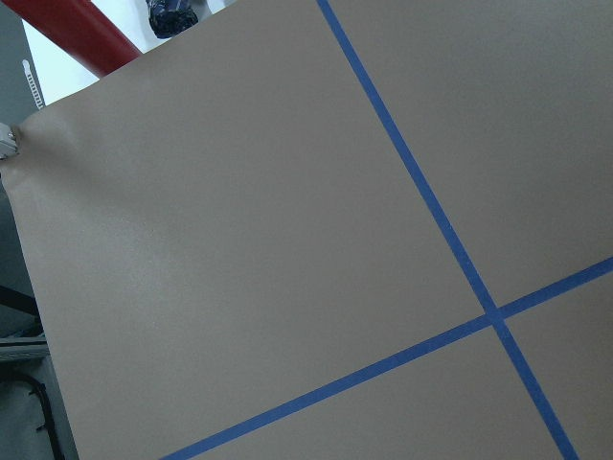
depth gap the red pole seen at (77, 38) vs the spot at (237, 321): 3 in
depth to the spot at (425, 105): 16 in
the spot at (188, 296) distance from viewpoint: 17 in
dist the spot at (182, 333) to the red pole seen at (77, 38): 13 in
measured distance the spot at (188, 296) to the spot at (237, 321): 2 in
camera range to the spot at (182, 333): 17 in
